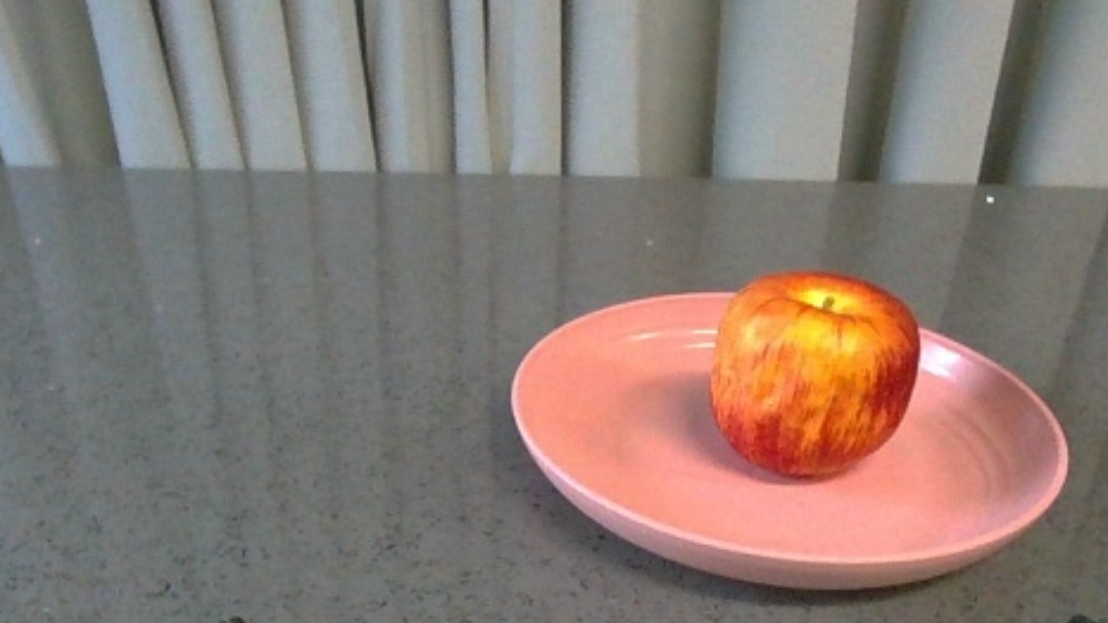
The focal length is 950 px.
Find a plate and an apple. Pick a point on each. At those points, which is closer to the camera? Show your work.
Plate: pixel (612, 393), depth ~ 38.4 cm
Apple: pixel (819, 348), depth ~ 29.9 cm
Comparison: 29.9 < 38.4
Closer: apple
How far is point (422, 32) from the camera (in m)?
0.661
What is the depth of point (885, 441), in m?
0.324
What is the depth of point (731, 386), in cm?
32.1
